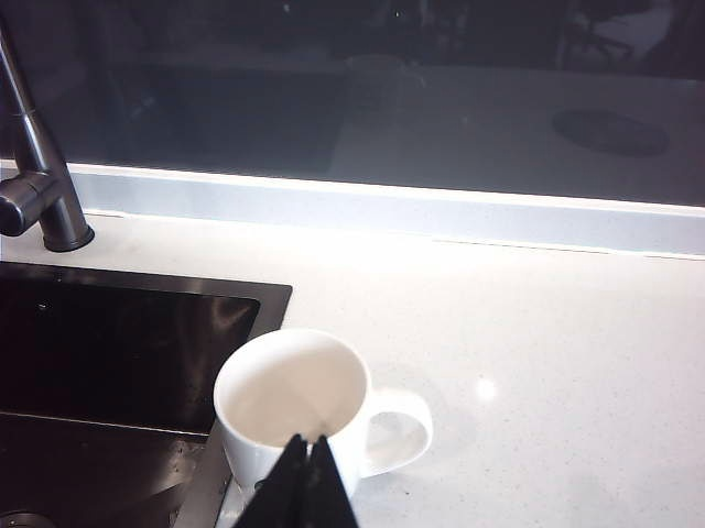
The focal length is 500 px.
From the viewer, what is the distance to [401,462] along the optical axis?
0.311m

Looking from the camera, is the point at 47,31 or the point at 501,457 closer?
the point at 501,457

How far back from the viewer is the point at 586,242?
0.547 m

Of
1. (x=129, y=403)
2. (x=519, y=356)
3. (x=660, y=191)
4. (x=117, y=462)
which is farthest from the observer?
(x=660, y=191)

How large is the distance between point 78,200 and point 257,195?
0.594 ft

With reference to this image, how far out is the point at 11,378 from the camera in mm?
387

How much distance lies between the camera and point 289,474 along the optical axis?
0.080m

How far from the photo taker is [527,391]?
39.3cm

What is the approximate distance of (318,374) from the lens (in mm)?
315

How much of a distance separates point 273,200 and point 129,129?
16.9 centimetres

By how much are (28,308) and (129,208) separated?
0.166m

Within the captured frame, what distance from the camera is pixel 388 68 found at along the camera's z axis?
0.482 m

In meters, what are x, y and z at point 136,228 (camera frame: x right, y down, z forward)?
(-0.249, -0.038, 0.563)

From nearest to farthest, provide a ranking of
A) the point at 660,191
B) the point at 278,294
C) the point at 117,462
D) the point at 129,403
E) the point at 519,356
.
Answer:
the point at 117,462 < the point at 129,403 < the point at 519,356 < the point at 278,294 < the point at 660,191

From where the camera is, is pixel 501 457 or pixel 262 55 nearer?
pixel 501 457

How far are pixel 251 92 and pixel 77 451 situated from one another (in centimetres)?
35.0

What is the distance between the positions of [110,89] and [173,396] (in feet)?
1.076

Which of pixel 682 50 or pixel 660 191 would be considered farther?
pixel 660 191

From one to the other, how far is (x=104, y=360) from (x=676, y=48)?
1.851 ft

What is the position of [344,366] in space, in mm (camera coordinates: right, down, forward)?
(-9, 63, 301)

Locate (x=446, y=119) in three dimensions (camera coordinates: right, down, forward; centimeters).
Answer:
(8.8, -14.4, 50.5)

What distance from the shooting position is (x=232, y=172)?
55.8 cm

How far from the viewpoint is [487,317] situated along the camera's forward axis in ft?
1.510
